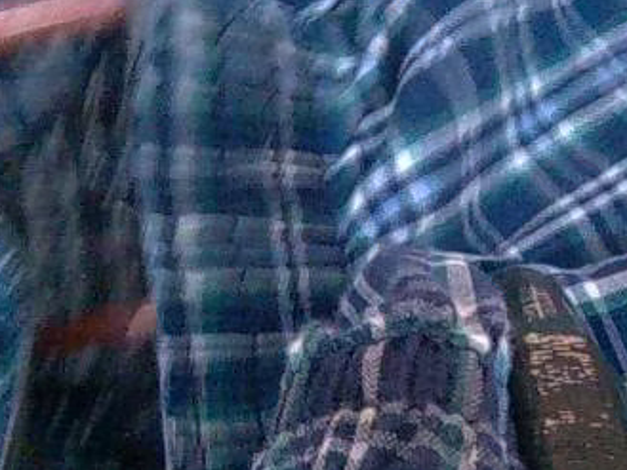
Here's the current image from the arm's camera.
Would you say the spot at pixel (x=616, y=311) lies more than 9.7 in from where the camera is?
no
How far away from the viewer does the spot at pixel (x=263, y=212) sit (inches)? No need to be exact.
5
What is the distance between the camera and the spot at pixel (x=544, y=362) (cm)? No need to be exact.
7
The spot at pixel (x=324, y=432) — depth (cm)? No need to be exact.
7
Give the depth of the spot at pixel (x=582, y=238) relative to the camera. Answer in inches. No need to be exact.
5
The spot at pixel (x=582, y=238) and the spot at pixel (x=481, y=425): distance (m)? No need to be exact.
0.06
